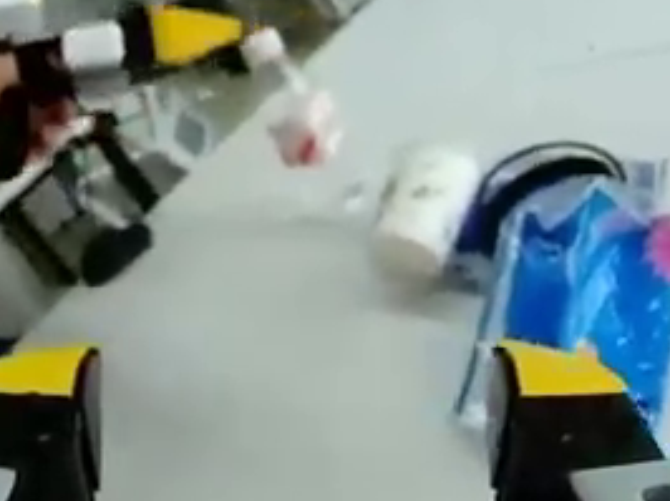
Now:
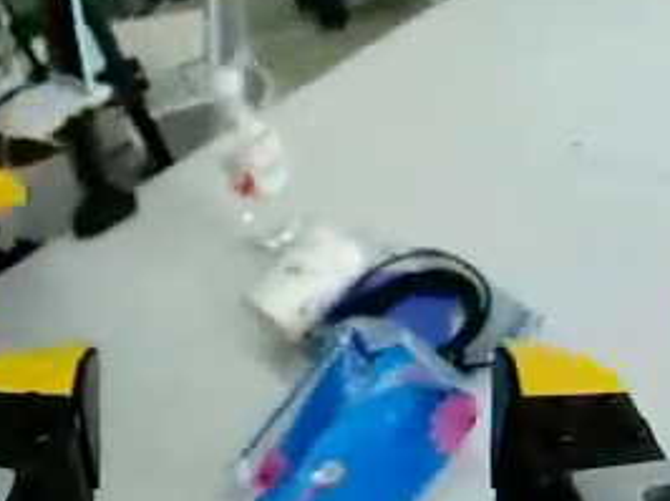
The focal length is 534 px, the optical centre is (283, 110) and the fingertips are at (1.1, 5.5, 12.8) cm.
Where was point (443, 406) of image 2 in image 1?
[652, 241]
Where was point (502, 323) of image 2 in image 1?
[634, 182]
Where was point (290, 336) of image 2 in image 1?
[438, 264]
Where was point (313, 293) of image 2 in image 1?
[448, 211]
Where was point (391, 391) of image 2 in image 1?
[601, 247]
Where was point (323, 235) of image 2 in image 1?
[437, 155]
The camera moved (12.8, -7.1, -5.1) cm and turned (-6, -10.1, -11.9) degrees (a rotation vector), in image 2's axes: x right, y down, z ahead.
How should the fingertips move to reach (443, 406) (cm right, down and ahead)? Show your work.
In image 1: (652, 241)
Lens distortion: too large to triangulate
Depth ≈ 24.7 cm
Right of the camera ≈ 8.6 cm
Down from the camera ≈ 16.0 cm
Offset = (right, down, depth) − fingertips = (8.6, 16.0, 24.7) − (1.1, 5.5, 12.8) = (7.5, 10.5, 11.9) cm
Between the fingers? no
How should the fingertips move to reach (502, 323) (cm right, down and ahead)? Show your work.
In image 1: (634, 182)
Lens distortion: too large to triangulate
Depth ≈ 31.6 cm
Right of the camera ≈ 14.7 cm
Down from the camera ≈ 14.3 cm
Offset = (right, down, depth) − fingertips = (14.7, 14.3, 31.6) − (1.1, 5.5, 12.8) = (13.6, 8.8, 18.8) cm
Between the fingers? no
